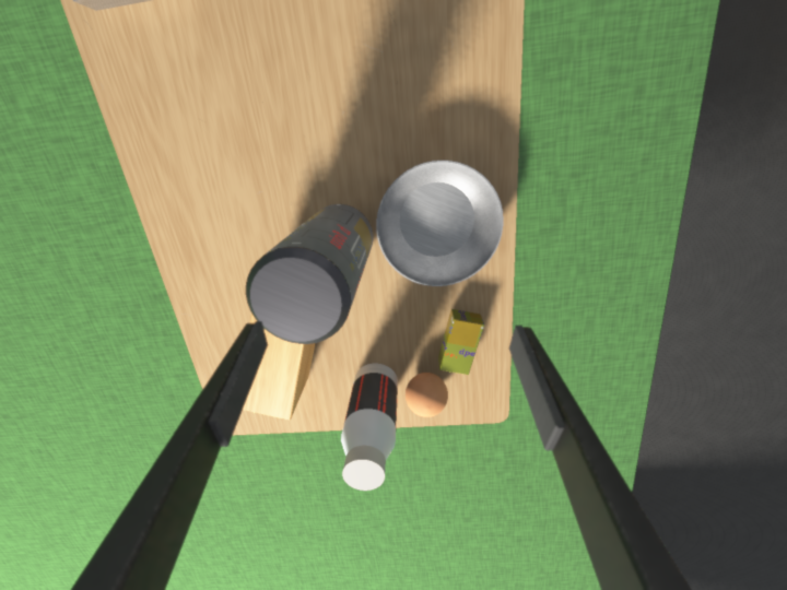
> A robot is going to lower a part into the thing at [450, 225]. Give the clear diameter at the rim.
Roughly 91 millimeters.
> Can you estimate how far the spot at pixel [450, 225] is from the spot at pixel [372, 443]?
Roughly 178 millimeters.
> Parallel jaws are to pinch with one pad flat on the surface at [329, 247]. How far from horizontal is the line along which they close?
Roughly 0 degrees.
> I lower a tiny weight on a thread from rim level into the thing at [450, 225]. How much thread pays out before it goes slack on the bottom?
Roughly 25 millimeters.
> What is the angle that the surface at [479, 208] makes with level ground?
Roughly 41 degrees.
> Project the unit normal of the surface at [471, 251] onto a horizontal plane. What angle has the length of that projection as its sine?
Roughly 47 degrees.
